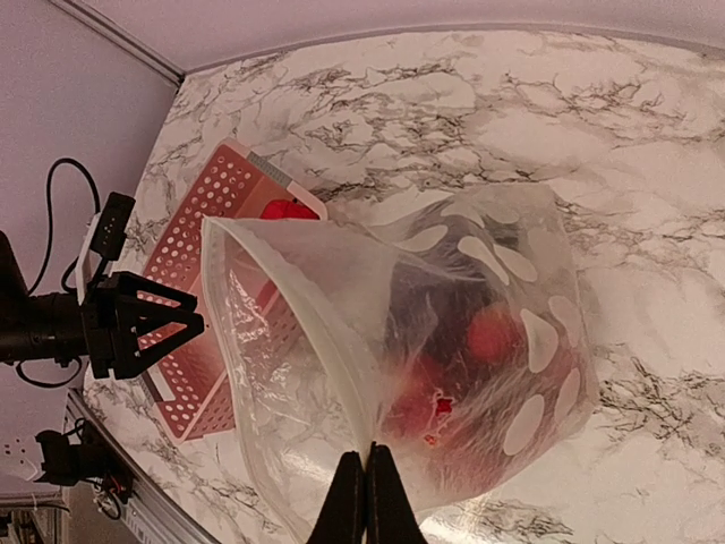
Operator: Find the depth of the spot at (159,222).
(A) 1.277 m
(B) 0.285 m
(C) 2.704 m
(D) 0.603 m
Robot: D
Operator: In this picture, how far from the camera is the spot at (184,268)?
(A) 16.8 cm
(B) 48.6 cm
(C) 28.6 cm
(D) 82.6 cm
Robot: B
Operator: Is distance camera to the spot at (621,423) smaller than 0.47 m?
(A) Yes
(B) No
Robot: A
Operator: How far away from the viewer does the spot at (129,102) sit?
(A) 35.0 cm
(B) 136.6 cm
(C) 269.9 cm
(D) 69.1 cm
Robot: D
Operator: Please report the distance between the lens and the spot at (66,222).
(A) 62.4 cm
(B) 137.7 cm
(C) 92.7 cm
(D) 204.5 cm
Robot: A
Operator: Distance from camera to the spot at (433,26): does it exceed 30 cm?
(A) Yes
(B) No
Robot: A
